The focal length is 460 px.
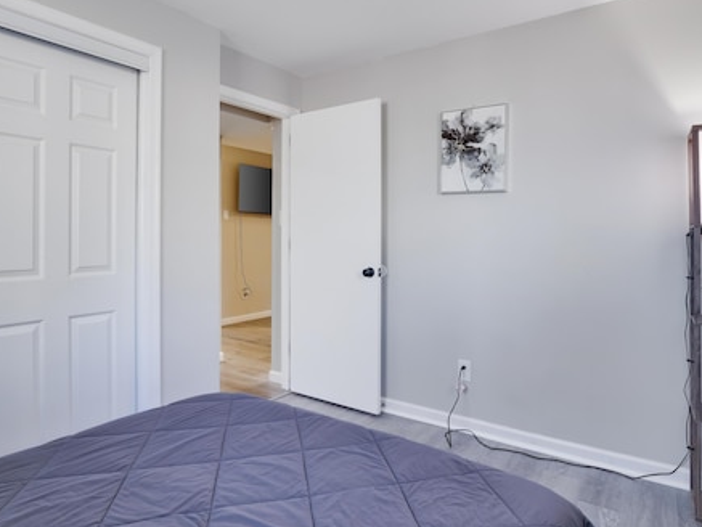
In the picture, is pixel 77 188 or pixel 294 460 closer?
pixel 294 460

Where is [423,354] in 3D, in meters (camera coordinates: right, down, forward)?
(0.46, 0.57, 2.96)

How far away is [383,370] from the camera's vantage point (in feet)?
10.3

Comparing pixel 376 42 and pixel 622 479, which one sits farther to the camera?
pixel 376 42

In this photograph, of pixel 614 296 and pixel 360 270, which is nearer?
pixel 614 296

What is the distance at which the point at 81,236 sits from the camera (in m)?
2.12

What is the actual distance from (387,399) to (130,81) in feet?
8.02

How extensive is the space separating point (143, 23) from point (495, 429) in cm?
291

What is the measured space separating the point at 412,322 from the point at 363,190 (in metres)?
0.91

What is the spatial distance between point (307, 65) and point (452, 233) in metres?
1.59

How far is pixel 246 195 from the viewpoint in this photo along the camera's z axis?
19.7 feet

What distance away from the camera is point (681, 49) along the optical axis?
209cm

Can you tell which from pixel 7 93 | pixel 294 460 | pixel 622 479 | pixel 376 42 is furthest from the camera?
pixel 376 42

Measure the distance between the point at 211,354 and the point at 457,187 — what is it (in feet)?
5.75

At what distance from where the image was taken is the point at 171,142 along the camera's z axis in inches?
93.3

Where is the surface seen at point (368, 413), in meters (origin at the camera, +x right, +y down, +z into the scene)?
(0.12, 0.97, 3.07)

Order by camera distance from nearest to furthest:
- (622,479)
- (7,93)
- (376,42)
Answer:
(7,93), (622,479), (376,42)

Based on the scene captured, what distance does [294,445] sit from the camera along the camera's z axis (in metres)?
1.30

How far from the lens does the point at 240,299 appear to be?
6.14 meters

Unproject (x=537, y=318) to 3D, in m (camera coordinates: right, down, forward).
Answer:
(1.03, 0.30, 2.54)

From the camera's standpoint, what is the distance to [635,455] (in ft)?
7.62

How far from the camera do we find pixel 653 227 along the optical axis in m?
2.22

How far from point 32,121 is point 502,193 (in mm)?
2354
